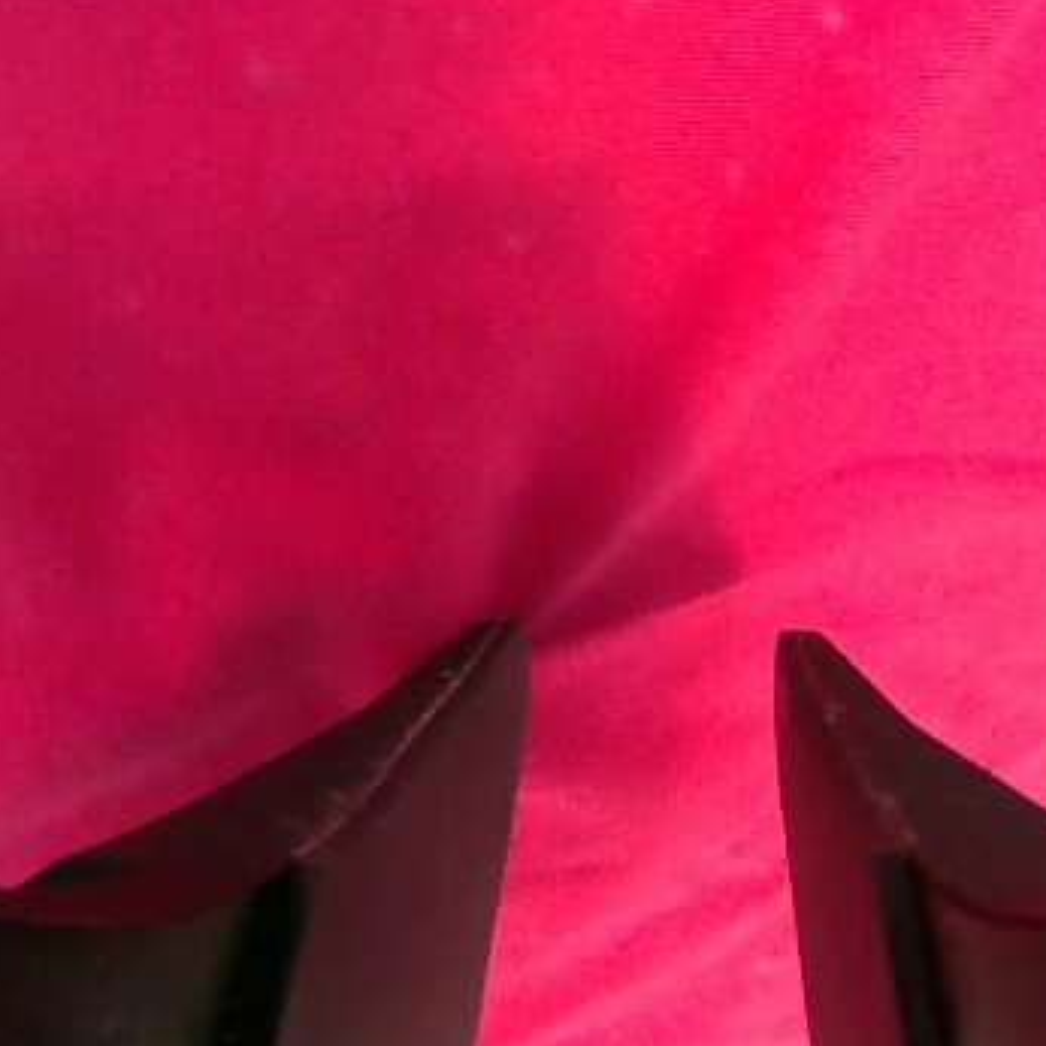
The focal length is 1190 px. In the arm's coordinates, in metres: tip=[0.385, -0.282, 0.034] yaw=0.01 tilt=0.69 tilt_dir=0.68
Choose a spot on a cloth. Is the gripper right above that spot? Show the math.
Cloth: pixel (1041, 237)
Spot straight below the gripper: (610, 619)
Gap right in the picture ≈ 0.068 m
Gap up in the picture ≈ 0.042 m
Picture right, in the arm's axes = (cos(yaw), sin(yaw)) = (cos(0.01), sin(0.01)) = (1.000, 0.010)
Picture up, in the arm's axes = (-sin(yaw), cos(yaw)) = (-0.010, 1.000)
Move = gap right × picture right + gap up × picture up = 0.068 × (1.000, 0.010) + 0.042 × (-0.010, 1.000) = (0.068, 0.043) m
Goal = tip + move = (0.385, -0.282) + (0.068, 0.043) = (0.453, -0.239) m
Length of the move = √(0.068² + 0.043²) = 0.080 m
Lined up (within 0.02 m)? 0.080 ≥ 0.02, so no
